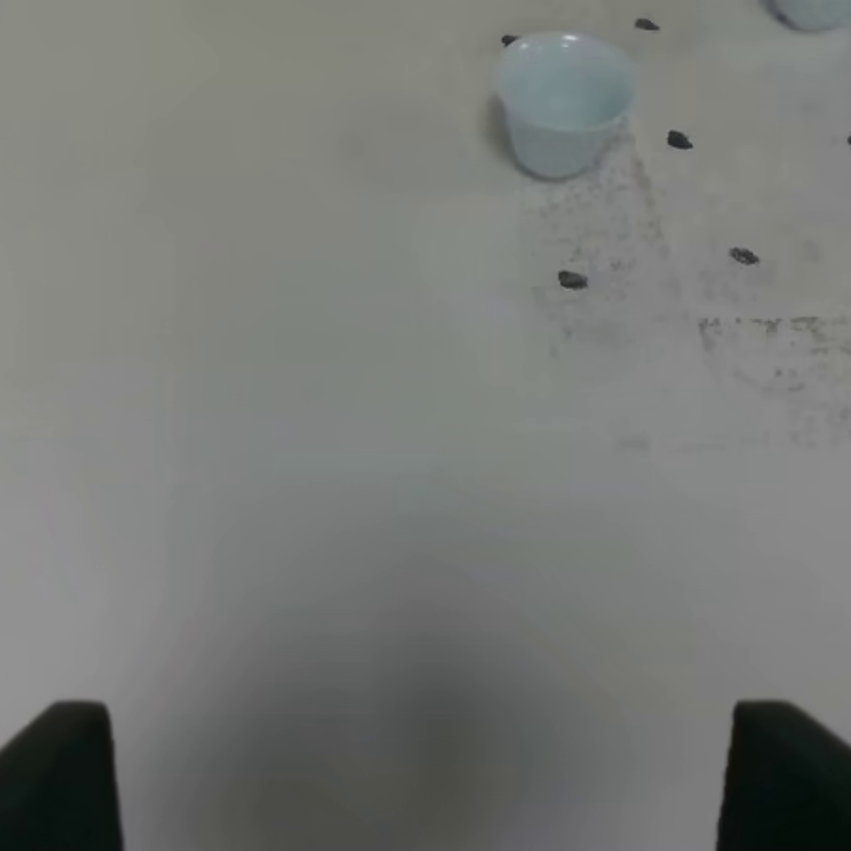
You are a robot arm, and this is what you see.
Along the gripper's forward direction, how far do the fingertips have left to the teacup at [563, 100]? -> 0.39 meters
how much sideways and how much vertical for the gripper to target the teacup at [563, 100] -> Right 0.07 meters, then up 0.03 meters
